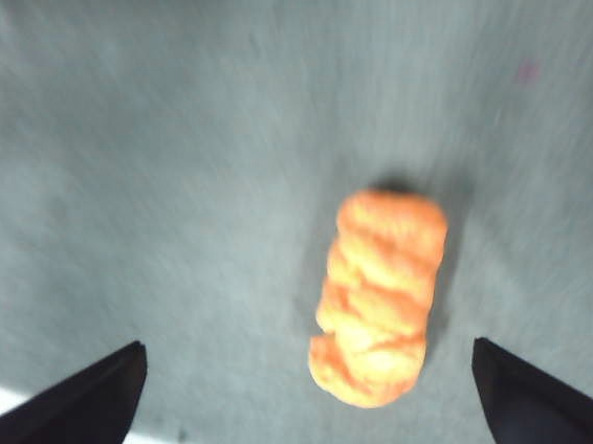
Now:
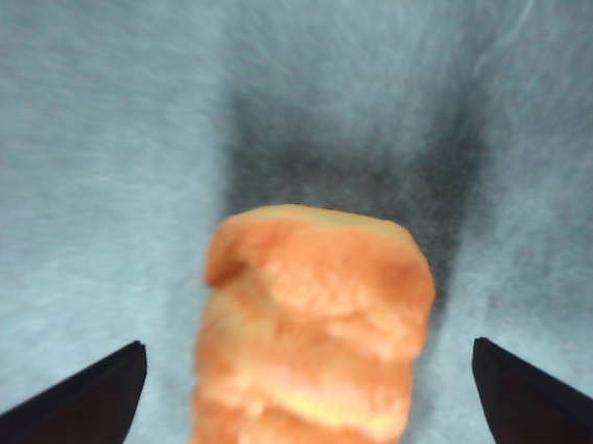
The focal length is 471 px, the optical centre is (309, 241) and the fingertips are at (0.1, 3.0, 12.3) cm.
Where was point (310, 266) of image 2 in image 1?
[389, 214]
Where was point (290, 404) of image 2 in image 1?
[375, 278]
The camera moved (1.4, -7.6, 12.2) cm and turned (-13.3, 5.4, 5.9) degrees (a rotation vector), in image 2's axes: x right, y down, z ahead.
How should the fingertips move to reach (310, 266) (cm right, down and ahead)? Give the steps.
In image 1: (389, 214)
Lens distortion: small
Corrected for the turn = (389, 214) rotated by (13.3, -5.4, -5.9) degrees = (337, 96)
Parallax in y = 96 - 266 = -170 px
Pixels from centre = 96 - 241 = -145 px
Depth = (focal length × move down - pixels from centre × move ahead) / parallax = (471 × (-7.6) - (-145) × 12.2) / (-170) = (-3579.6 - (-1769)) / (-170) = -1810.6 / (-170) = 10.7 cm
Right of the camera = (x - centre x) × depth / focal length = (310 - 309) × 10.7 / 471 = 0.0 cm
Down from the camera = (y - centre y) × depth / focal length = (266 - 241) × 10.7 / 471 = 0.6 cm
Offset = (right, down, depth) - fingertips = (0.0, 0.6, 10.7) - (0.1, 3.0, 12.3) = (-0.1, -2.4, -1.6) cm
Between the fingers? no
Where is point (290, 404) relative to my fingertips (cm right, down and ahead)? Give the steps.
In image 1: (375, 278)
Lens distortion: small
Corrected for the turn = (375, 278) rotated by (13.3, -5.4, -5.9) degrees = (328, 164)
Parallax in y = 164 - 404 = -240 px
Pixels from centre = 164 - 241 = -77 px
Depth = (focal length × move down - pixels from centre × move ahead) / parallax = (471 × (-7.6) - (-77) × 12.2) / (-240) = (-3579.6 - (-939.4)) / (-240) = -2640.2 / (-240) = 11.0 cm
Right of the camera = (x - centre x) × depth / focal length = (290 - 309) × 11.0 / 471 = -0.4 cm
Down from the camera = (y - centre y) × depth / focal length = (404 - 241) × 11.0 / 471 = 3.8 cm
Offset = (right, down, depth) - fingertips = (-0.4, 3.8, 11.0) - (0.1, 3.0, 12.3) = (-0.5, 0.8, -1.3) cm
Between the fingers? yes
